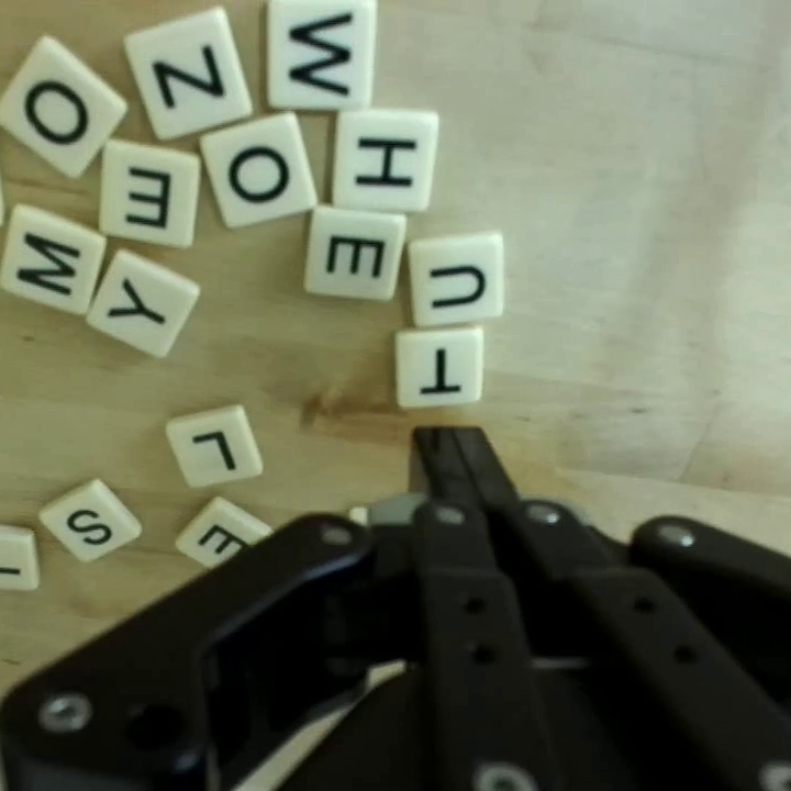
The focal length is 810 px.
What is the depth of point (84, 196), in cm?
16.1
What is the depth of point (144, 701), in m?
0.09
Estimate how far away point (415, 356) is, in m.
0.18
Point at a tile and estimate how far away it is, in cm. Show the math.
Pixel: (182, 53)
Edges: (138, 90), (238, 60)
Span in the image = sqrt((238 - 138)^2 + (90 - 60)^2) = 104 px
True span ≈ 1.9 cm
Distance = focal length * true span / span in the image = 810 * 1.9 / 104 = 14.8 cm
